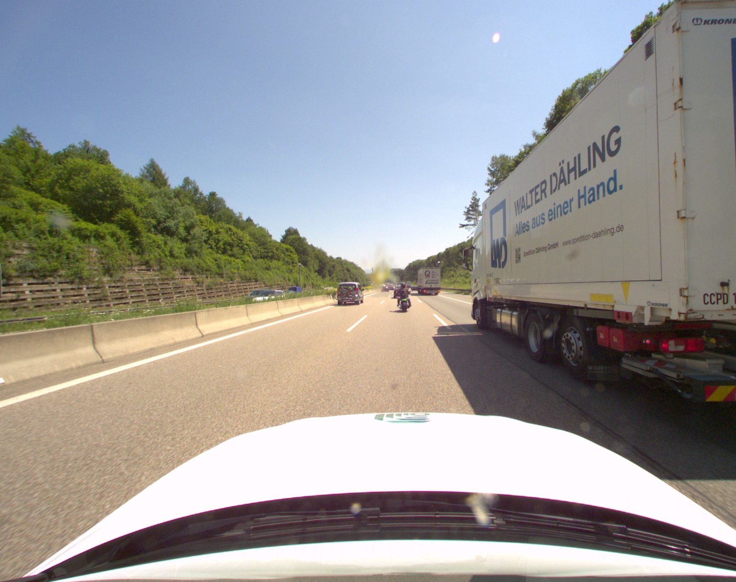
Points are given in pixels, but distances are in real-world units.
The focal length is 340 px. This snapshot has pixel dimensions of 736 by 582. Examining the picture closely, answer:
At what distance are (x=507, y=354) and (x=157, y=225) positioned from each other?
61.4 meters

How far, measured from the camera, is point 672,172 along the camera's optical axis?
2.90 meters

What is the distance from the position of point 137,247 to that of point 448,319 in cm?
4141

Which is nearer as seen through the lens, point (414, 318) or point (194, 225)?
point (414, 318)

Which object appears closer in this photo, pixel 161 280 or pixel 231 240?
pixel 161 280

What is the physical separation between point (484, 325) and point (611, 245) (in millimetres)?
7105

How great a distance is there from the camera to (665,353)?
10.3 feet

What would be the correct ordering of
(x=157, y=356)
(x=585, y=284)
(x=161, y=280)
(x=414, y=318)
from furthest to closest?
(x=161, y=280), (x=414, y=318), (x=157, y=356), (x=585, y=284)

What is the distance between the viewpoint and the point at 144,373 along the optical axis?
21.4 ft

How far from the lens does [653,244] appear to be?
3.16 metres

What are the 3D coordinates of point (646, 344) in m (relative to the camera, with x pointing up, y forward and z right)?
(-0.56, 3.39, 2.96)

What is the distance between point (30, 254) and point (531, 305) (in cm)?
3858

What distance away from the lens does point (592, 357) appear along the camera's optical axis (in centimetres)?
449

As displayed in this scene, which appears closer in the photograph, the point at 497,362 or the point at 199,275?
the point at 497,362

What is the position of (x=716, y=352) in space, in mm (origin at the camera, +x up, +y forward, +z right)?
(-512, 2653, 2943)

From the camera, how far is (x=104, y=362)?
24.9 feet

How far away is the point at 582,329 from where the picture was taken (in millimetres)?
4766

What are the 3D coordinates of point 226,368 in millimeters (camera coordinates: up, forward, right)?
(-1418, 6651, -2586)

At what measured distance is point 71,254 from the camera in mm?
33716

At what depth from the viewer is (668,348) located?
3.14 meters

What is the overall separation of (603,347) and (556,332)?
4.04 feet

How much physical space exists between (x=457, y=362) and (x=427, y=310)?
12.9 metres

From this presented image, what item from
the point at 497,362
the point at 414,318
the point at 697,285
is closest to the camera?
the point at 697,285
